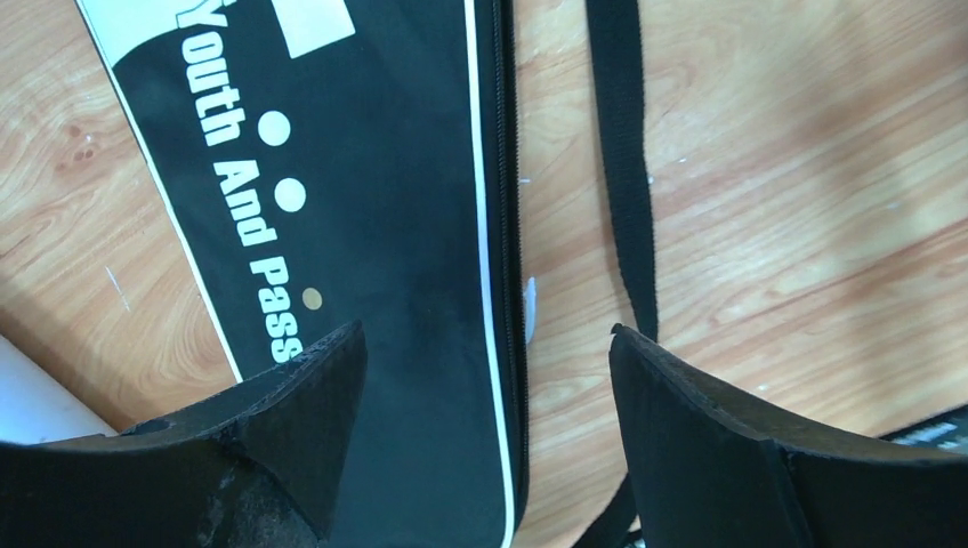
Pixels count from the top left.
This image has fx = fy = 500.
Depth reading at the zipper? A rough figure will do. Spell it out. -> Eighteen centimetres.
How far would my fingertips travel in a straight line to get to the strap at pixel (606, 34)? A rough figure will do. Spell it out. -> Twelve centimetres.
